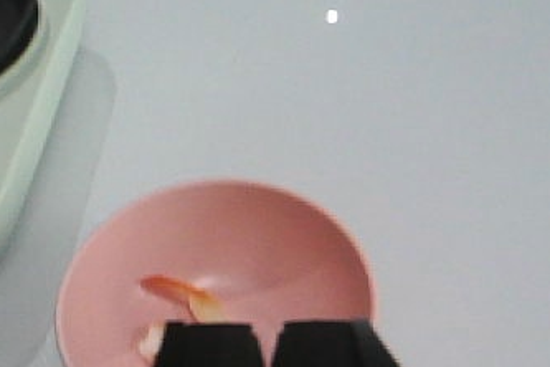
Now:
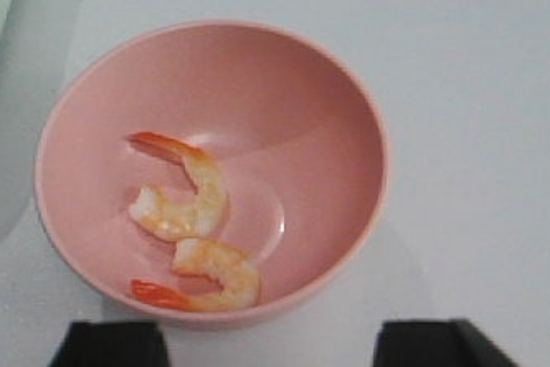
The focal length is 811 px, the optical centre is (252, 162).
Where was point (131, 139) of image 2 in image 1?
[142, 283]
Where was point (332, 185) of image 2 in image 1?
hidden
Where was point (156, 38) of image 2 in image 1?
[166, 193]
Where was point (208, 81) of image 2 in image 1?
[213, 231]
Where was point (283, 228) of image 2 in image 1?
hidden
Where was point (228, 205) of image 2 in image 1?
hidden
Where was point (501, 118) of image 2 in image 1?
[481, 265]
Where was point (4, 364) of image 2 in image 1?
out of view
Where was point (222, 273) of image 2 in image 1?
out of view
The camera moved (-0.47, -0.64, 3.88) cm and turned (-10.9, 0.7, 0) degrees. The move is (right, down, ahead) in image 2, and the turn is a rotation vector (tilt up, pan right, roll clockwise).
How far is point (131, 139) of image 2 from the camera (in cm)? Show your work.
Same point in image 1: (142, 283)
Lens distortion: small
Corrected for the turn = (142, 283) rotated by (10.9, -0.7, 0) degrees = (133, 128)
Disparity in y = 128 − 139 = -11 px
Pixels from centre = 128 − 162 = -34 px
Depth = (focal length × move down − pixels from centre × move ahead) / disparity = (811 × (-0.64) − (-34) × 3.88) / (-11) = (-519.04 − (-131.92)) / (-11) = -387.12 / (-11) = 35.2 cm
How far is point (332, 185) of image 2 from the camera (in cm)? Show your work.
Same point in image 1: hidden, so can't triangulate
Depth ≈ 33.8 cm
